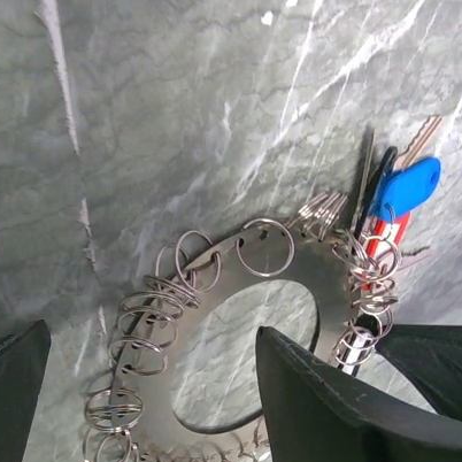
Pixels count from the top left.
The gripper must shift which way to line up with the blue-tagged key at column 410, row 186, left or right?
Right
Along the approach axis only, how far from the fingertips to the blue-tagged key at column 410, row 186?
8.5 centimeters
